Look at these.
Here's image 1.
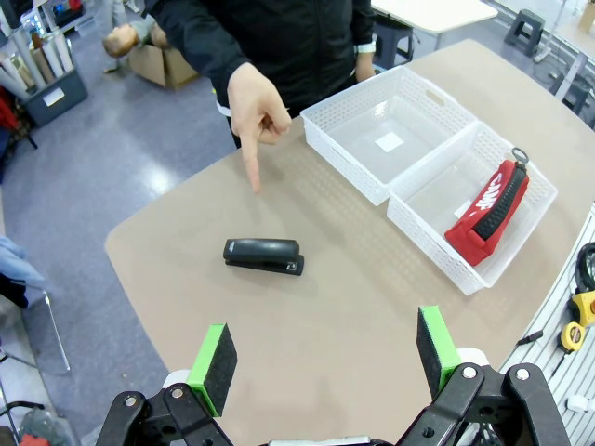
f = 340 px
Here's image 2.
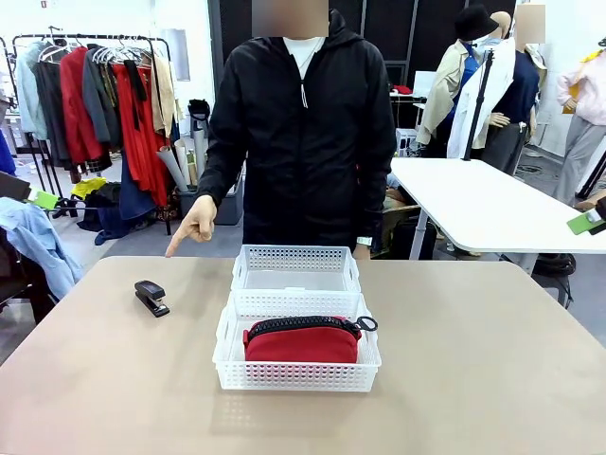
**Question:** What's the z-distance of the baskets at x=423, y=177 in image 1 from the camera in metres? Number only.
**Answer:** 0.56

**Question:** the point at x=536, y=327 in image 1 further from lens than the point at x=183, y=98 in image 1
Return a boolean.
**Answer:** false

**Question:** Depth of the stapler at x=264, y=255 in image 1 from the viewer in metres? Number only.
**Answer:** 0.47

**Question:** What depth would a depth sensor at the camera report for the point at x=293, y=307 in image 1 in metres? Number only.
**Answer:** 0.49

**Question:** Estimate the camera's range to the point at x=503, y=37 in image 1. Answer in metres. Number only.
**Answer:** 2.62

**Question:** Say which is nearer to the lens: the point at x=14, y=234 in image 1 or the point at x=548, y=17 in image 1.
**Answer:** point at x=14, y=234 in image 1

